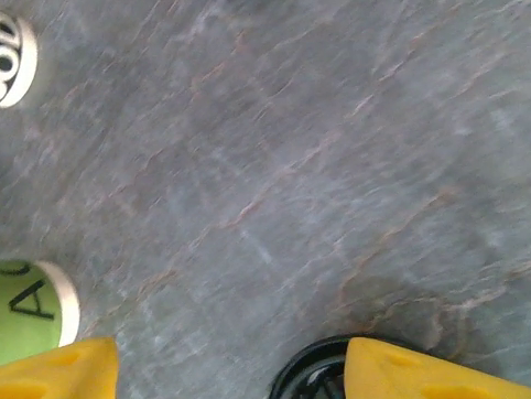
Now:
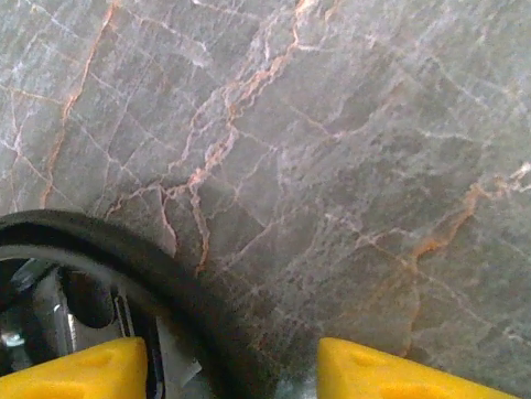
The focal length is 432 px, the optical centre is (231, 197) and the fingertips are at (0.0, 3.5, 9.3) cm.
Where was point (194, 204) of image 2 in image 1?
[460, 319]
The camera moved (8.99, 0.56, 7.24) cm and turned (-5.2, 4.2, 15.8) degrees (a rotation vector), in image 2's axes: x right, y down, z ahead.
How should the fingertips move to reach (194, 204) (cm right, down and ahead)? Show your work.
Match in image 1: (460, 319)
Lens distortion: small
With the camera's turn undone = (460, 319) rotated by (5.2, -4.2, -15.8) degrees = (436, 216)
Parallax in x = 436 − 194 = 242 px
Pixels from centre = 436 − 231 = 205 px
Depth = (focal length × move right − pixels from centre × move ahead) ÷ parallax = (432 × 8.99 − 205 × 7.24) ÷ 242 = (3883.68 − 1484.2) ÷ 242 = 2399.48 ÷ 242 = 9.9 cm
Right of the camera = (x − centre x) × depth ÷ focal length = (194 − 231) × 9.9 ÷ 432 = -0.8 cm
Down from the camera = (y − centre y) × depth ÷ focal length = (204 − 197) × 9.9 ÷ 432 = 0.2 cm
Offset = (right, down, depth) − fingertips = (-0.8, 0.2, 9.9) − (0.0, 3.5, 9.3) = (-0.8, -3.3, 0.6) cm
Between the fingers? no
